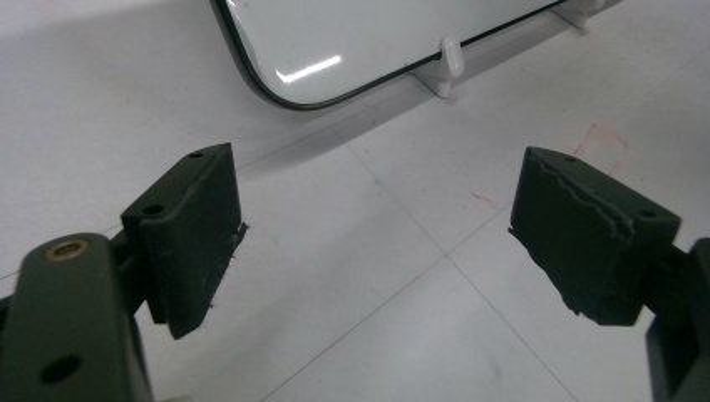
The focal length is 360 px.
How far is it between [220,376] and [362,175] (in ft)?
0.35

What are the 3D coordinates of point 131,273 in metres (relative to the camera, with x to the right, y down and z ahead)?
(-0.044, 0.014, 0.070)

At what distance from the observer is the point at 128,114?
0.598ft

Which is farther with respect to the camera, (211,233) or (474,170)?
(474,170)

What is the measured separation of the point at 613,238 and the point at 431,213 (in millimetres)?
110

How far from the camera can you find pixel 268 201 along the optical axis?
0.555 ft

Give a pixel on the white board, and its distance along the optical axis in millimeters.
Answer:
(369, 34), 175 millimeters

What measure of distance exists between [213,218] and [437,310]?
106 millimetres

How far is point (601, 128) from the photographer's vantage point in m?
0.24

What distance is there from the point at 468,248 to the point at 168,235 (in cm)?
13.8

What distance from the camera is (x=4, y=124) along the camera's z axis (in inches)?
6.62

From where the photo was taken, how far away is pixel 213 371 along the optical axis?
13.0cm

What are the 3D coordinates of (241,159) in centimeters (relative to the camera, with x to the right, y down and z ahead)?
(-5.6, -2.0, 17.9)

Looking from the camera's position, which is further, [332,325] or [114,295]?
[332,325]

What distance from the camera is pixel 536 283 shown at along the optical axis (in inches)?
6.65

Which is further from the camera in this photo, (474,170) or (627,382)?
(474,170)

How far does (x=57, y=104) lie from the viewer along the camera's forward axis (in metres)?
0.18

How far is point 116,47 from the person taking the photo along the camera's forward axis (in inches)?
8.07
